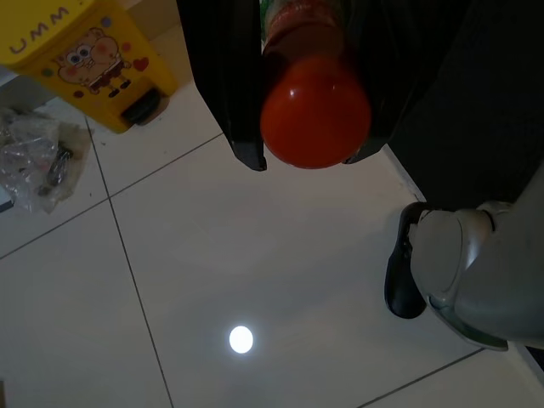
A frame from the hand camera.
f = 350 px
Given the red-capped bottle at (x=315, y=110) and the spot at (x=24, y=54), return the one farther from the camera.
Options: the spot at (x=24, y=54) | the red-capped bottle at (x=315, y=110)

the spot at (x=24, y=54)

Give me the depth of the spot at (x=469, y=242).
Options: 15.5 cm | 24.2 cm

24.2 cm

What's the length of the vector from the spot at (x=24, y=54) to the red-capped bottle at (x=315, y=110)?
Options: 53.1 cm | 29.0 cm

53.1 cm

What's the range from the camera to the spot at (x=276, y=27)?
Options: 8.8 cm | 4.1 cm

8.8 cm

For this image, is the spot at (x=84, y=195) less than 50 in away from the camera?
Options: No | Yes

Yes

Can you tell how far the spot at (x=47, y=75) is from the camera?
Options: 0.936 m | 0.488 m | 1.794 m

0.488 m

